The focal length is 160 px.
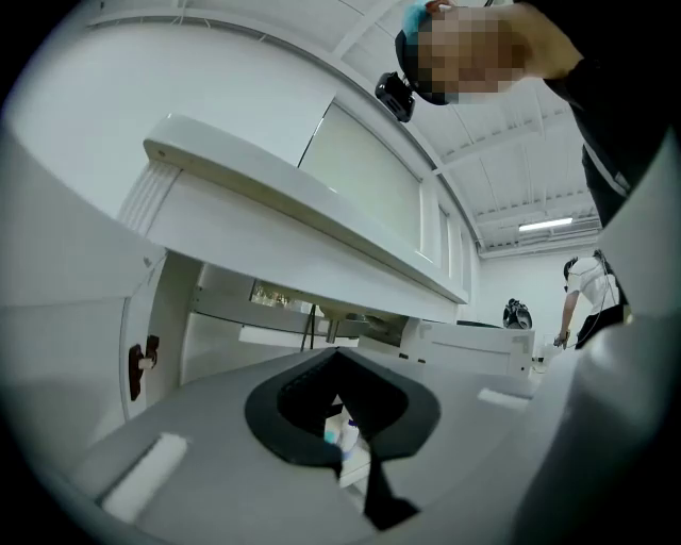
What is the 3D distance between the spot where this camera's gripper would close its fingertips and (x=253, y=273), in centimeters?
13.4

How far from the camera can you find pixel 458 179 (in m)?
2.080

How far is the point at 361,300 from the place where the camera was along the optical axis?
0.272 metres

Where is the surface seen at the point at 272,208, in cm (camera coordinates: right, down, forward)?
(-8.2, -8.0, 19.3)

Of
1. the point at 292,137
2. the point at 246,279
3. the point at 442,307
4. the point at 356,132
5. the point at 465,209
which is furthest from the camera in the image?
the point at 465,209

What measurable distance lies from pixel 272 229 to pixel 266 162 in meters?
0.081

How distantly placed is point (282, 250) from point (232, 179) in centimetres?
10.4

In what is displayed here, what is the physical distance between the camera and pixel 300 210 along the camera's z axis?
7.54 inches

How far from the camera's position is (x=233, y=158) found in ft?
0.439

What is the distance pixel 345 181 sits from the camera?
1.149m

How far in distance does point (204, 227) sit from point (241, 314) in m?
0.469

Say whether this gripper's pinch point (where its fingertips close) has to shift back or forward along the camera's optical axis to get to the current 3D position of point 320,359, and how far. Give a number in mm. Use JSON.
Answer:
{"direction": "back", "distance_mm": 21}

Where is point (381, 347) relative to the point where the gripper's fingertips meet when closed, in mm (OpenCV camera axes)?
(143, 207, 381)

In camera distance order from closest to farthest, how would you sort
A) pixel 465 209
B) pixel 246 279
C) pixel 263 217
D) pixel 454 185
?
1. pixel 263 217
2. pixel 246 279
3. pixel 454 185
4. pixel 465 209

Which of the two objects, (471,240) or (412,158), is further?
(471,240)

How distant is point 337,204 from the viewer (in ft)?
0.684

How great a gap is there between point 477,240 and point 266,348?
4.819 meters

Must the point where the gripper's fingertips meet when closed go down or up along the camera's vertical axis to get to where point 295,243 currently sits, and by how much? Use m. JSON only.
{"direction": "up", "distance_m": 0.089}

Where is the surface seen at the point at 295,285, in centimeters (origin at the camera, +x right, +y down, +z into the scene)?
(-5.3, 2.2, 20.6)

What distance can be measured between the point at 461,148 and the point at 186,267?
9.865ft

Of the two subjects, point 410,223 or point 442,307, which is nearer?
point 442,307

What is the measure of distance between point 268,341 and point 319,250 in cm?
56.6

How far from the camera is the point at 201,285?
1.525ft

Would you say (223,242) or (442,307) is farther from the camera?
(442,307)

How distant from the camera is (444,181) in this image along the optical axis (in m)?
2.133

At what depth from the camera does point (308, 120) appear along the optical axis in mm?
804

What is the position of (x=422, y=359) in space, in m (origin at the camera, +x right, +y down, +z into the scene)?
(0.229, 0.238, 0.360)
